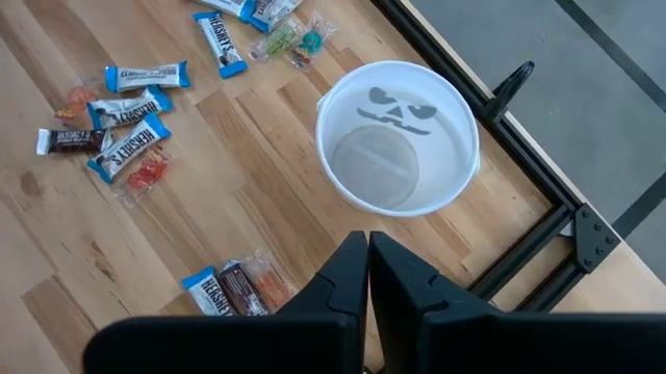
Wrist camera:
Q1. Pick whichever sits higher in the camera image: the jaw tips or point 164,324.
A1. the jaw tips

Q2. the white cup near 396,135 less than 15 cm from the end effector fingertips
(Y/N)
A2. N

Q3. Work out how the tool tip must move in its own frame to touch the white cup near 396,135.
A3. right 5.9 cm / down 3.2 cm / forward 32.2 cm

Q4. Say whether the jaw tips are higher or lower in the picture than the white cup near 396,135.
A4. lower

